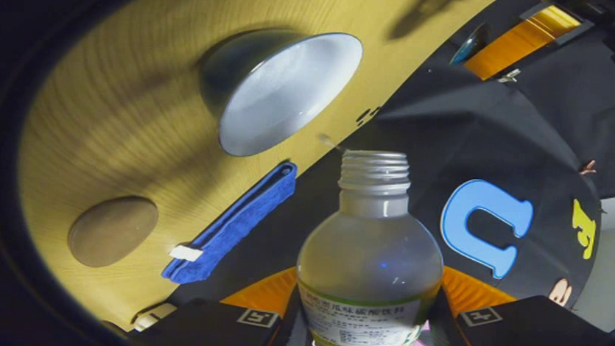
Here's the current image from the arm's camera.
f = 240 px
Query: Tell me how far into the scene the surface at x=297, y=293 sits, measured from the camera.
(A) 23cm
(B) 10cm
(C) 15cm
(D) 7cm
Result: B
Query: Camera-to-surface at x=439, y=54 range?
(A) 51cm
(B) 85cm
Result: A
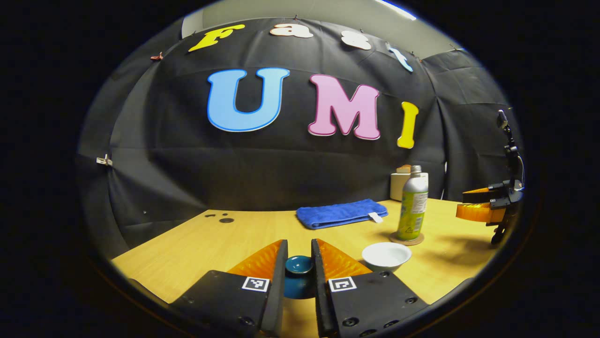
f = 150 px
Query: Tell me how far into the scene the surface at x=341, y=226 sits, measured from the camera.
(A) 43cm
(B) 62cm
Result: A
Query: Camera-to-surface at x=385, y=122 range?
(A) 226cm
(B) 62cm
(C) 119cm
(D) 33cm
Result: B
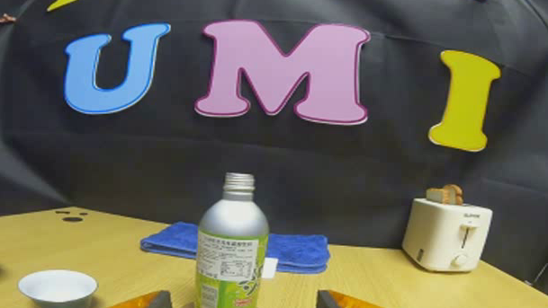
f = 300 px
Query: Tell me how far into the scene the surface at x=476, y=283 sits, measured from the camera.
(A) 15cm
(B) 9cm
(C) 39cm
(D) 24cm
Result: C
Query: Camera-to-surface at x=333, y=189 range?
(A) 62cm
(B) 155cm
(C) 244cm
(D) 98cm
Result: A
